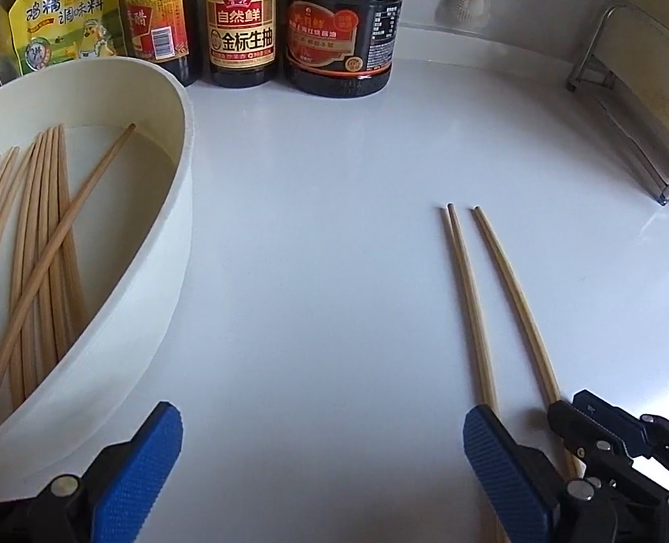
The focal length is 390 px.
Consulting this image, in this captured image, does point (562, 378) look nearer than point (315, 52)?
Yes

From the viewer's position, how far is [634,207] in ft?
0.991

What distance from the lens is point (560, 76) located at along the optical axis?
0.418 metres

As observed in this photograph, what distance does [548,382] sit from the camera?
19.1 centimetres

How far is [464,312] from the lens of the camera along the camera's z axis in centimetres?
21.4

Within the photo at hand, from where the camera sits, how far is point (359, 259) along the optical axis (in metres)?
0.228

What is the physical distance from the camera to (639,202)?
30.9 centimetres

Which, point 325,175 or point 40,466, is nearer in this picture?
point 40,466

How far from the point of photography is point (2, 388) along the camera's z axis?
5.29 inches

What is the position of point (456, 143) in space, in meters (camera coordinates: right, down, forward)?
(0.103, -0.109, 0.307)

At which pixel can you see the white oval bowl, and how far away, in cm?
(171,270), 14.9 cm

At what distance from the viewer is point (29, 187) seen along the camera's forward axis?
0.204 m

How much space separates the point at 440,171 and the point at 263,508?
0.819ft

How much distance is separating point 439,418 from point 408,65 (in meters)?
0.364

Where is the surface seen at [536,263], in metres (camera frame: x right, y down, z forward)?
(0.138, -0.007, 0.242)

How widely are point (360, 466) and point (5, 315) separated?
0.204 m

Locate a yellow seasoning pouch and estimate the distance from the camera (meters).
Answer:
(62, 21), 0.256 meters

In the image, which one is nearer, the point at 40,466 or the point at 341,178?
the point at 40,466

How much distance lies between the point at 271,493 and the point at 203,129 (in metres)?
0.264
